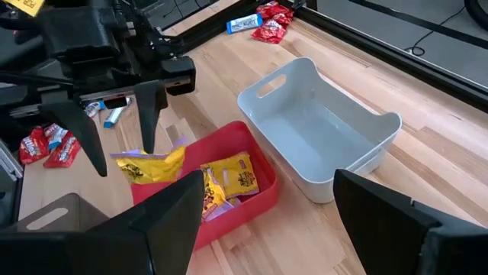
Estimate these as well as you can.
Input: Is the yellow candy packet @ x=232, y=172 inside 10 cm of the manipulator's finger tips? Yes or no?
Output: no
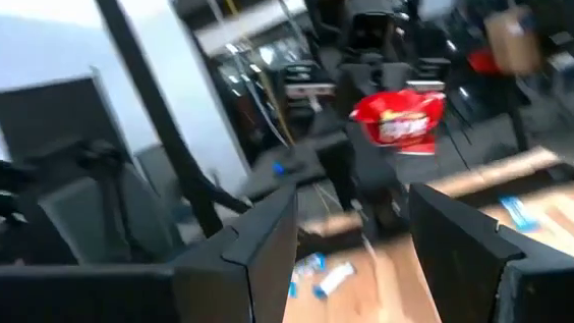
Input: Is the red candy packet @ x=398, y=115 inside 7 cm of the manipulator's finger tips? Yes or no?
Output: no
